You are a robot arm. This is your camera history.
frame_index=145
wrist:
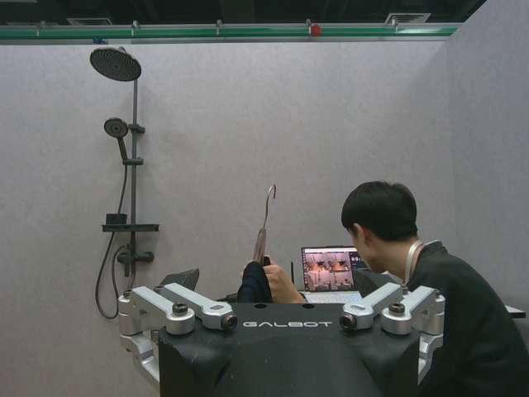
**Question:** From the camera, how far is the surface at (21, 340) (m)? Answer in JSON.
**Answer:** {"estimate_m": 1.73}

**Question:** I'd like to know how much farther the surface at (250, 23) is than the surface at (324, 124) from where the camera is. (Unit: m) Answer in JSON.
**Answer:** {"estimate_m": 1.67}

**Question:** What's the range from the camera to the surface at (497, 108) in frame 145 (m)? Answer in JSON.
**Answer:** {"estimate_m": 1.49}

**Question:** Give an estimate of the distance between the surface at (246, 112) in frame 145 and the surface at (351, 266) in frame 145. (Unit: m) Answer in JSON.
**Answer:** {"estimate_m": 1.01}

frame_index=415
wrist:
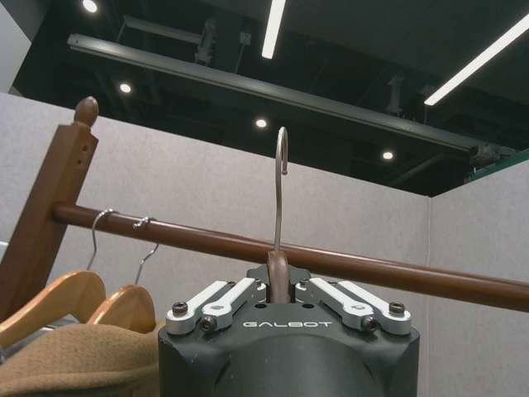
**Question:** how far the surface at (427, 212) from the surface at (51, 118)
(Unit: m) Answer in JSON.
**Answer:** {"estimate_m": 2.34}

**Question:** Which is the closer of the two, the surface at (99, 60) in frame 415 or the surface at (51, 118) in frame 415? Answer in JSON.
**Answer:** {"estimate": "surface at (51, 118) in frame 415"}

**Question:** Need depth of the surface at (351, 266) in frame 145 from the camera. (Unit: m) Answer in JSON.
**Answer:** {"estimate_m": 1.59}

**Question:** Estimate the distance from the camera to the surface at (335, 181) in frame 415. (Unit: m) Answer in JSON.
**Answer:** {"estimate_m": 2.02}

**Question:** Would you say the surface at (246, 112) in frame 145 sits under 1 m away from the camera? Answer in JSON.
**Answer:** {"estimate": false}

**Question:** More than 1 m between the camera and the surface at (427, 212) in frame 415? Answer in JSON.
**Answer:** {"estimate": true}

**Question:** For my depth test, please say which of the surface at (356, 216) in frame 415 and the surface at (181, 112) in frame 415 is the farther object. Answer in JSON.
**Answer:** {"estimate": "surface at (181, 112) in frame 415"}

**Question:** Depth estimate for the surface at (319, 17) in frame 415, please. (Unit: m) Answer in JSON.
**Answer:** {"estimate_m": 2.77}

